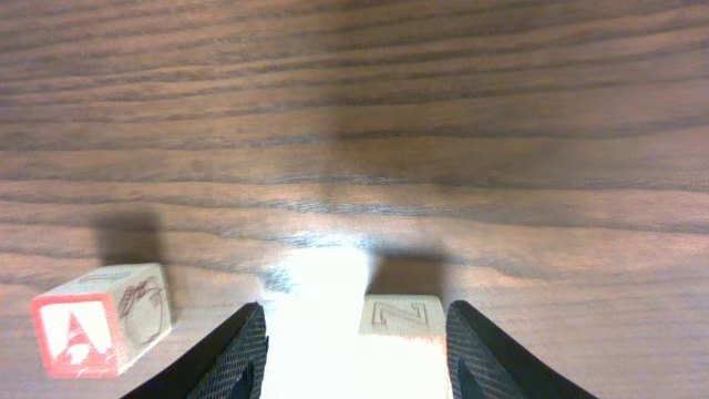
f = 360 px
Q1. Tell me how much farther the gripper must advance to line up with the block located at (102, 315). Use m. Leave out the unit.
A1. 0.020

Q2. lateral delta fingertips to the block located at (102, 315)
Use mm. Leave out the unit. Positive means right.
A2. -84

